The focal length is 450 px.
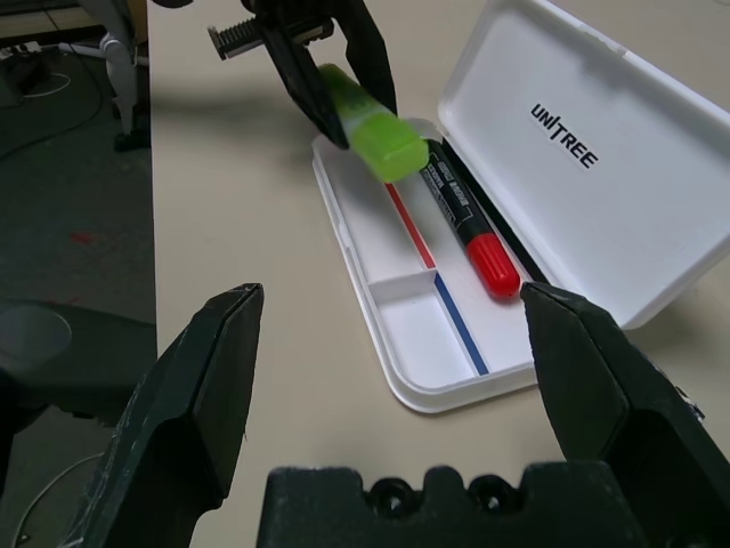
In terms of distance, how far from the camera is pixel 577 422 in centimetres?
9.1

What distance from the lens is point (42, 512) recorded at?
87.9 cm

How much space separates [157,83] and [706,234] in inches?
15.46

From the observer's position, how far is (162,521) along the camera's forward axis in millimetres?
73

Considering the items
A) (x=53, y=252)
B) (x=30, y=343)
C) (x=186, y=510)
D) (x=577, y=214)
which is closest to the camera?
(x=186, y=510)

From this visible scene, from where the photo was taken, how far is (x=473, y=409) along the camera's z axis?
18.4cm

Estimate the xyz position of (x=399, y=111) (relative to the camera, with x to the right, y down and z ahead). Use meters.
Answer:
(0.032, -0.122, 0.338)

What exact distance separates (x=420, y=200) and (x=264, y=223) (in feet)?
0.303

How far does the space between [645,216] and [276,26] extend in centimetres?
20.3

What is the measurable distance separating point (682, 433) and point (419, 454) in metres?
0.114

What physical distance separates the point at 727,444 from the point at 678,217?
0.088 metres

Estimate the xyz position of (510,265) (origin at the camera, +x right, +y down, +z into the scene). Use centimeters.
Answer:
(7.4, -0.4, 21.9)

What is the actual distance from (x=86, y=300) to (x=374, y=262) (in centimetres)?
115.8

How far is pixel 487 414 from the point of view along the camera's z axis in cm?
18.2

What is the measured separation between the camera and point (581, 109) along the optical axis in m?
0.213

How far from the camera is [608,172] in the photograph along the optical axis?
198 millimetres

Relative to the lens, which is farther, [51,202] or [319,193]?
[51,202]

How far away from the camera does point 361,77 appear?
257 millimetres

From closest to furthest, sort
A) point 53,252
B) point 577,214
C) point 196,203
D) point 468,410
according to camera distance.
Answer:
point 468,410
point 577,214
point 196,203
point 53,252

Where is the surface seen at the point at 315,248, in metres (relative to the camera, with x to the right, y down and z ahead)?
(-0.023, -0.014, 0.247)

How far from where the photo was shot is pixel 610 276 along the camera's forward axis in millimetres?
191

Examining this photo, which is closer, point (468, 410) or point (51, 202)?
point (468, 410)

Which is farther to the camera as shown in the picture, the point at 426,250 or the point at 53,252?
the point at 53,252
